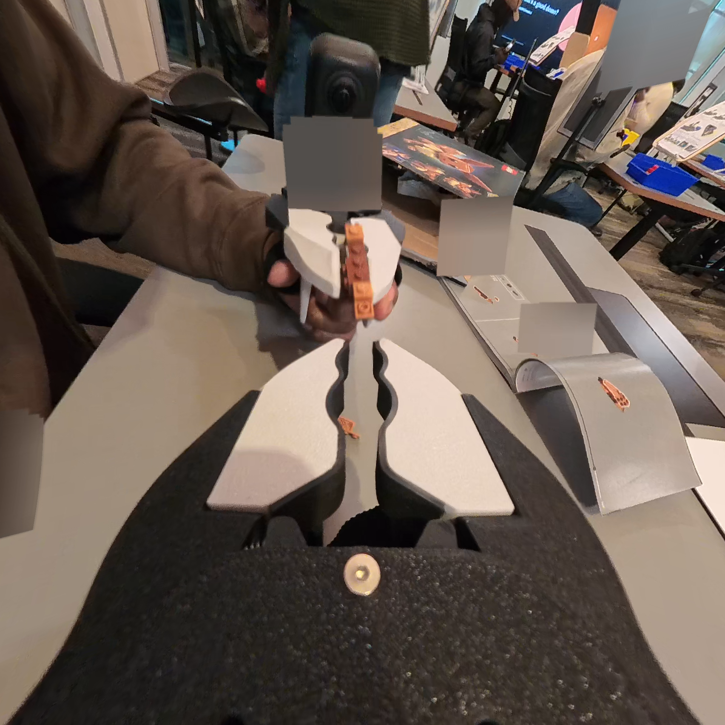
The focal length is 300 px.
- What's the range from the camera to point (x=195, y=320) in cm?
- Roughly 28.0 centimeters.
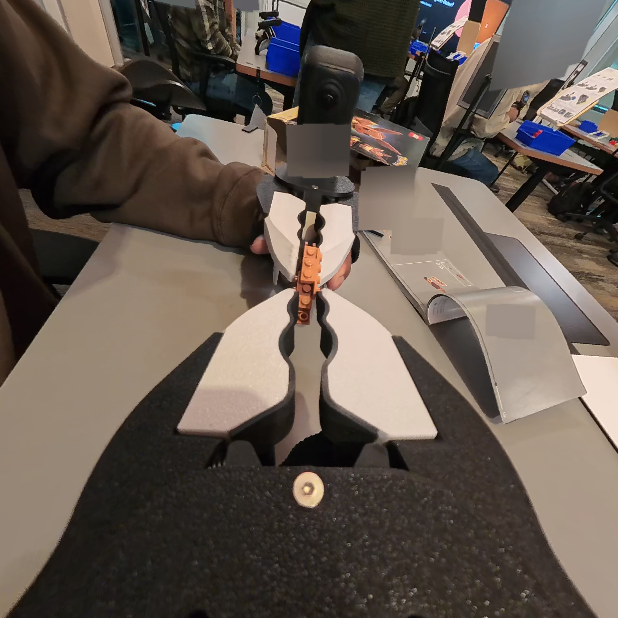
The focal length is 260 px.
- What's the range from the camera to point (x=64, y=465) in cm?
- Roughly 16.7 centimeters.
